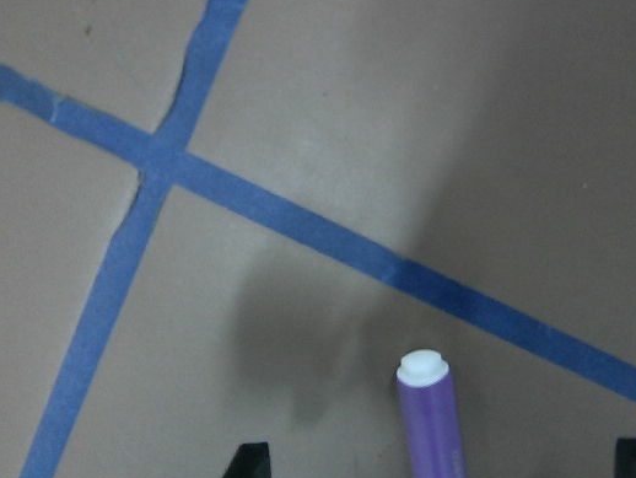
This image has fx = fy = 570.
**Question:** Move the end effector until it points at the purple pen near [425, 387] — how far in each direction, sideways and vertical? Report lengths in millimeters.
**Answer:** left by 4; up by 20

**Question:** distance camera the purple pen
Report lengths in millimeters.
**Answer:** 155

